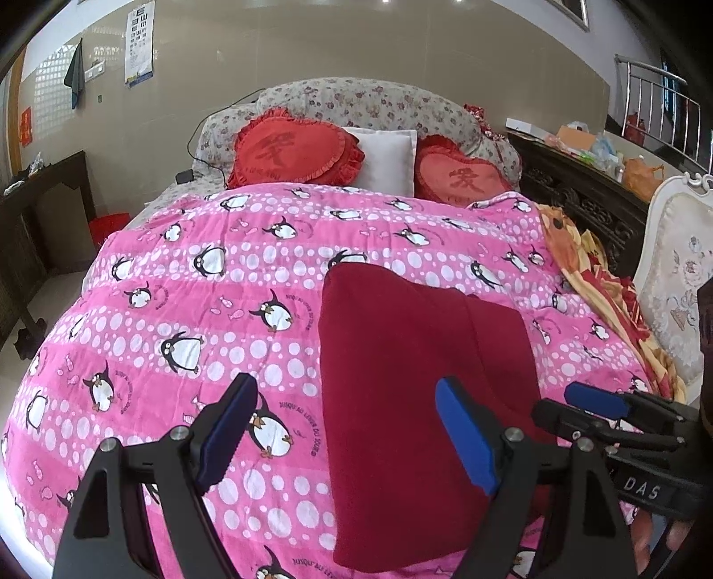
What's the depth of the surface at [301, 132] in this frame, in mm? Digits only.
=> 686
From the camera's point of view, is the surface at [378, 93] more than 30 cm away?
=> yes
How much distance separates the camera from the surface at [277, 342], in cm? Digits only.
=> 28.4
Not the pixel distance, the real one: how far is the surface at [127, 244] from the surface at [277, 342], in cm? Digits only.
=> 34.3
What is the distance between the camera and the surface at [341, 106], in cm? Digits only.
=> 78.4
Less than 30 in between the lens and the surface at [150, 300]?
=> yes
